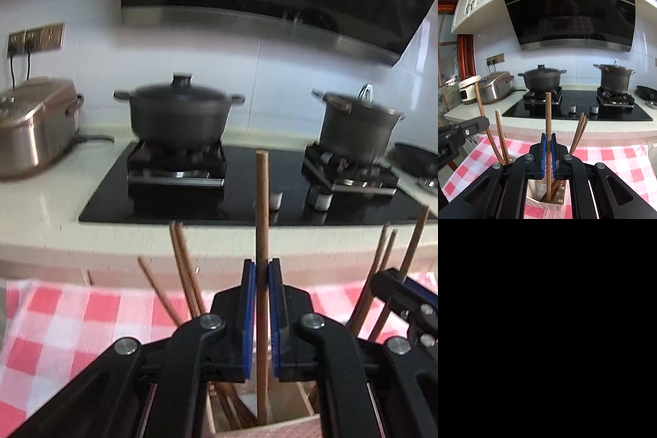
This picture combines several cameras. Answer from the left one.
distance camera the point at <159, 49>
(in mm)
=> 737 mm.
distance camera the white holder at <264, 434>
(in mm)
=> 164 mm.
distance camera the point at <352, 83>
(in mm)
=> 824 mm.
distance camera the point at <354, 217>
(in mm)
=> 515 mm.
distance camera the point at <246, 5>
(in mm)
=> 578 mm.
distance camera the point at <222, 71>
(in mm)
=> 793 mm.
Say the depth of the point at <226, 262>. (in mm)
=> 400 mm.
Let me know the depth of the point at <205, 197>. (in mm)
=> 538 mm.
